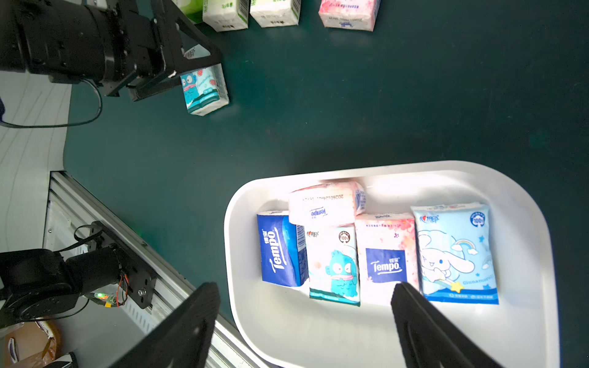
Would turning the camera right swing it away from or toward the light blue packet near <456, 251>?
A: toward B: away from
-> A
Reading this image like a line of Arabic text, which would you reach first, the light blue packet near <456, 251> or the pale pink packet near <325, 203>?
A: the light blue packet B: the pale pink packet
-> A
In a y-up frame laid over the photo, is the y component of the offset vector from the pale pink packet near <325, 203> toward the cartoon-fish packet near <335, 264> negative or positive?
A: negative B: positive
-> A
